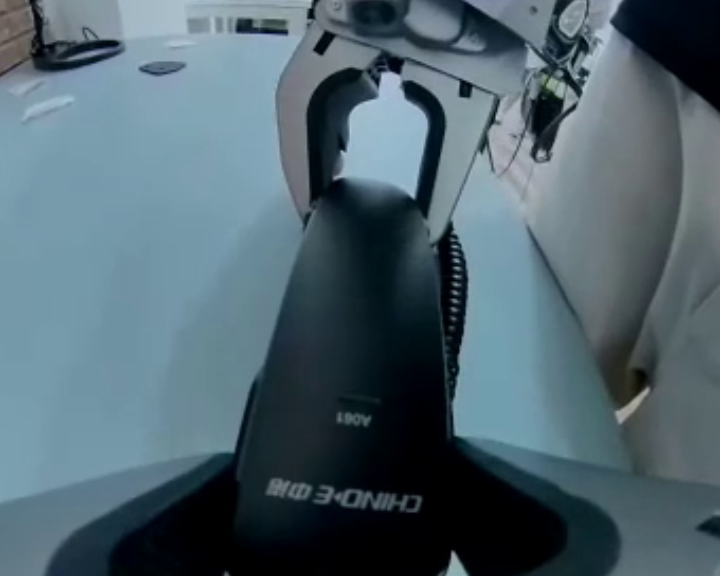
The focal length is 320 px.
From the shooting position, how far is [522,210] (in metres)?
0.256

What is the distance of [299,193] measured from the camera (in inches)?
6.82

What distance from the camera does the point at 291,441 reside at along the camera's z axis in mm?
79

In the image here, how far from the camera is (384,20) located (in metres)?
0.122

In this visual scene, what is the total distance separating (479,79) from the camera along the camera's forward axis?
13.6 cm

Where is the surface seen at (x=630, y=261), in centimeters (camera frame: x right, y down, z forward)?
(15.9, -1.6, 16.0)

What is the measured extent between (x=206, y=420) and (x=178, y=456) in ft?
0.060

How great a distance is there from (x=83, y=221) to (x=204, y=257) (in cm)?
9.8

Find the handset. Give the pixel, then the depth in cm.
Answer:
[350,346], 10.1 cm

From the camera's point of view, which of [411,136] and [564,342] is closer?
[564,342]

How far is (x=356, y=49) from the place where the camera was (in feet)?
0.463

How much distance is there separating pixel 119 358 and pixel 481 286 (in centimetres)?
20.4

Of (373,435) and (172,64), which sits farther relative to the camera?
(172,64)

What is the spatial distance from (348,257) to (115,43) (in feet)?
2.280

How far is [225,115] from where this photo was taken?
279 mm

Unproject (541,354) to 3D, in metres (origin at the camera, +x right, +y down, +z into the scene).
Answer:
(0.105, 0.038, 0.172)

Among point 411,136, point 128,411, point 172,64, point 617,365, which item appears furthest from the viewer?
point 172,64

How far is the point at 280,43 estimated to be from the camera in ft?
1.619
